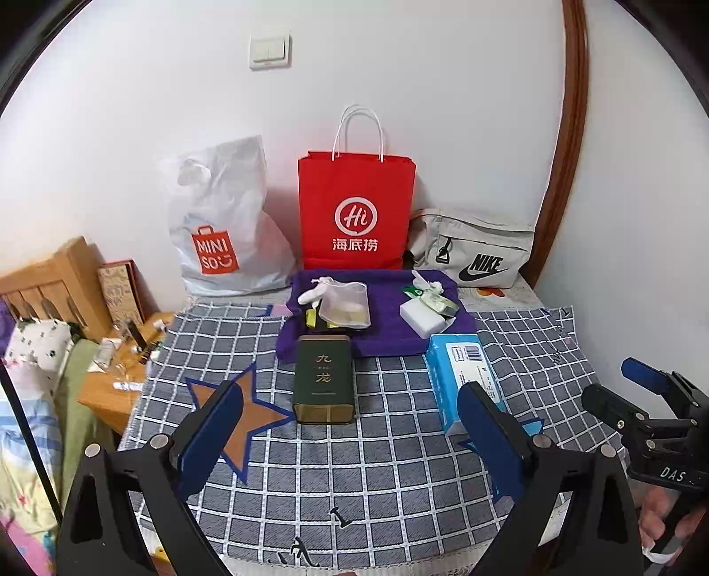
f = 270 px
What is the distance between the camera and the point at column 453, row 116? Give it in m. 0.494
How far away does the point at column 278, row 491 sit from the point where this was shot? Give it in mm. 279
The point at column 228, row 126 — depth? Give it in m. 0.465
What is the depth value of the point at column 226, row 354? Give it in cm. 44.3
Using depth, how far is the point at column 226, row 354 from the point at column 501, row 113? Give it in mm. 835
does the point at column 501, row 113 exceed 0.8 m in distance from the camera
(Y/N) N
